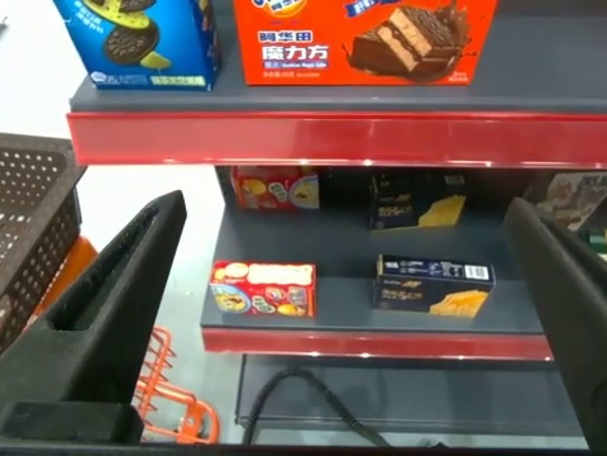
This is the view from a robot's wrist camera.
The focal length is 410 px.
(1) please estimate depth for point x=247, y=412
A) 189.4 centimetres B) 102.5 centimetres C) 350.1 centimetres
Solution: B)
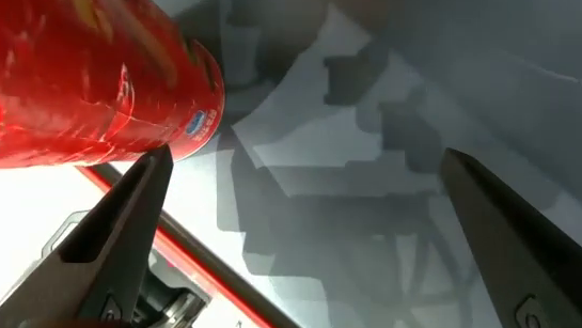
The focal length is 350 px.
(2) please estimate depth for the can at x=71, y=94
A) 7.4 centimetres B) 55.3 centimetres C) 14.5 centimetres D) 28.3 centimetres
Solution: A)
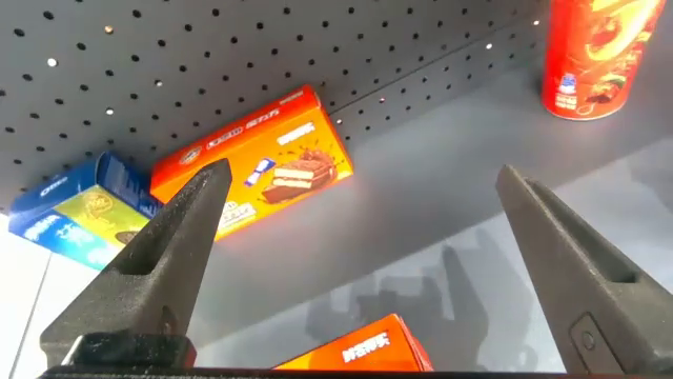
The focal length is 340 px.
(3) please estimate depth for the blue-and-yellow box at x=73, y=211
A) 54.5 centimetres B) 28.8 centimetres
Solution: B)
